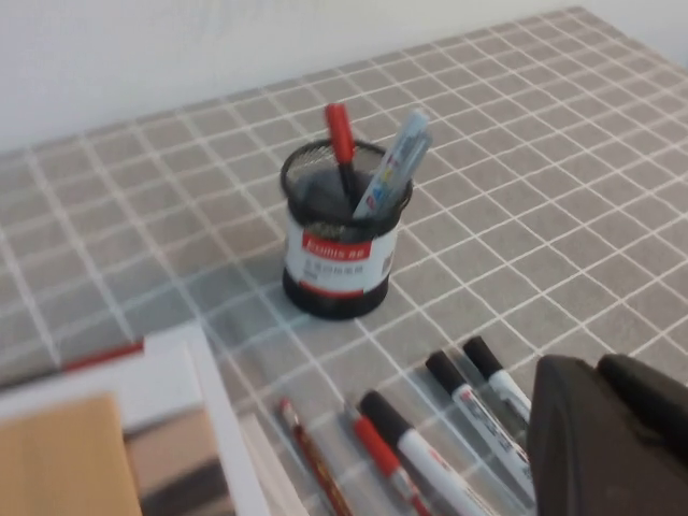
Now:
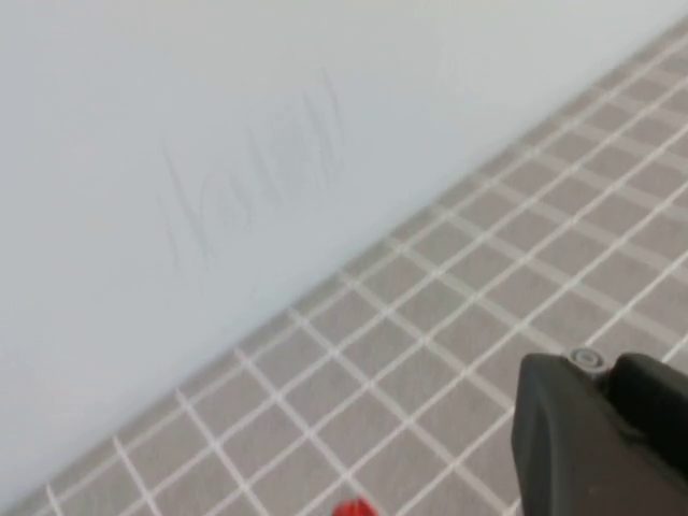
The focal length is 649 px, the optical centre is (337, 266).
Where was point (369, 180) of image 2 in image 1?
[333, 18]
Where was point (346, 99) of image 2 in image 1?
out of view
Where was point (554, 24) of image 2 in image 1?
out of view
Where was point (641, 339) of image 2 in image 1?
[472, 151]
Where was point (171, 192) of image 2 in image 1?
out of view
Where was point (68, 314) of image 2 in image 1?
[128, 24]
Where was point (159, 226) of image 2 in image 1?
out of view
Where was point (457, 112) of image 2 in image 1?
out of view
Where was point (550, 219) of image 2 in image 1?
[440, 83]
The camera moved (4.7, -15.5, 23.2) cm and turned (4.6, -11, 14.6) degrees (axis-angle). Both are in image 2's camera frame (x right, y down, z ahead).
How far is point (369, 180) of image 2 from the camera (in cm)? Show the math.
Match in image 1: (333, 18)
Lens distortion: small
With the camera's turn undone = (333, 18) rotated by (-4.6, 11, -14.6) degrees = (401, 67)
Shift in y = 67 - 180 = -113 px
Pixels from centre = 67 - 266 = -199 px
Depth = (focal length * move down - pixels from centre * move ahead) / shift = (649 * (-15.5) - (-199) * 23.2) / (-113) = (-10059.5 - (-4616.8)) / (-113) = -5442.7 / (-113) = 48.2 cm
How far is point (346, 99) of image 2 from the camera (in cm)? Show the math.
Match in image 1: out of view, so can't triangulate
Estimated depth ≈ 44.1 cm
